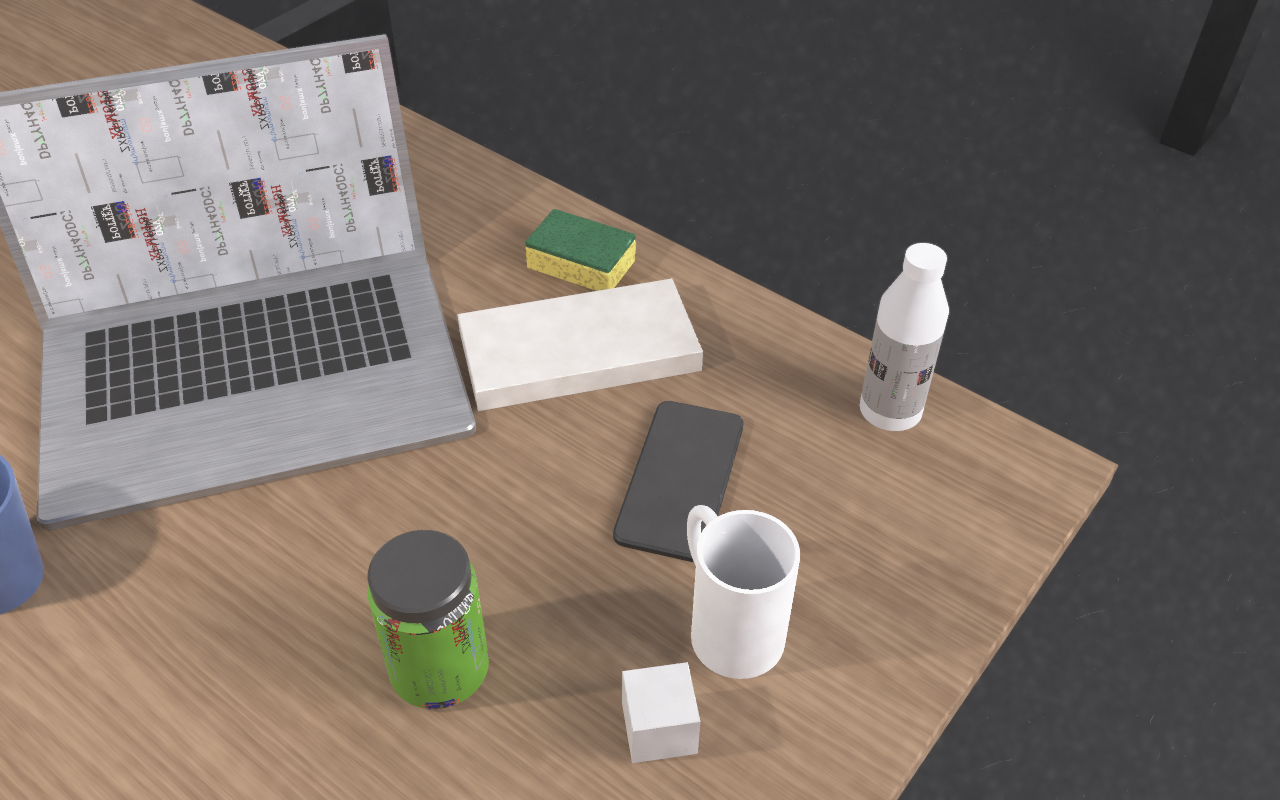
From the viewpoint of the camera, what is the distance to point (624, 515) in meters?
0.93

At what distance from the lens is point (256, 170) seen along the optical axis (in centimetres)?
103.8

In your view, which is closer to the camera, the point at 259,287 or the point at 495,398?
the point at 495,398

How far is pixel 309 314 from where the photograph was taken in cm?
107.3

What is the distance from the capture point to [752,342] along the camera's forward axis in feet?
3.51

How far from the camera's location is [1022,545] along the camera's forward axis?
0.92 m

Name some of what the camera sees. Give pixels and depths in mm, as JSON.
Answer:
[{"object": "laptop", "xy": [223, 277], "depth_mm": 1081}, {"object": "cube", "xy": [660, 712], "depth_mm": 776}]

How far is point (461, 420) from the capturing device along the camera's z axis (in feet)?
3.24

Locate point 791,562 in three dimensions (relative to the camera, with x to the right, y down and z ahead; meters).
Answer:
(0.100, 0.107, 0.806)

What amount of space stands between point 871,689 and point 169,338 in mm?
652

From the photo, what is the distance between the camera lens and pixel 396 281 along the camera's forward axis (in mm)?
1104

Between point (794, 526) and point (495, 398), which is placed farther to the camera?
point (495, 398)

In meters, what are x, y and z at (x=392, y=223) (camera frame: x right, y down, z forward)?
(-0.223, -0.159, 1.101)

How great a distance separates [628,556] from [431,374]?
243mm

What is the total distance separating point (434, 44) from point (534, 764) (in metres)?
2.68

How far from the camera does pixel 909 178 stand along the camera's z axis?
278.7 cm

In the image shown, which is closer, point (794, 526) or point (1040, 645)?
point (794, 526)

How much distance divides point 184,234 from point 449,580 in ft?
1.56
